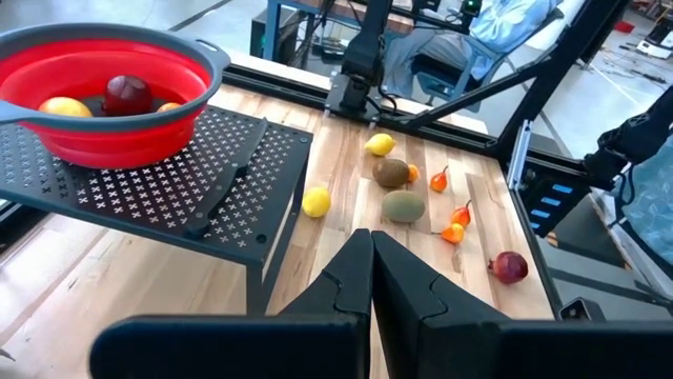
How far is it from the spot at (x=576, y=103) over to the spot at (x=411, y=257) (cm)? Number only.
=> 413.7
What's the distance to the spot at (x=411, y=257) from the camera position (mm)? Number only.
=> 84
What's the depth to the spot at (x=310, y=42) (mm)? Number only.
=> 2512
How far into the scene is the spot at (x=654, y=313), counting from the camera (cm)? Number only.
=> 181.9
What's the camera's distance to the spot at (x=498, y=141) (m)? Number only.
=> 0.791
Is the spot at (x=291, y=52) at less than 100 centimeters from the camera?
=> no
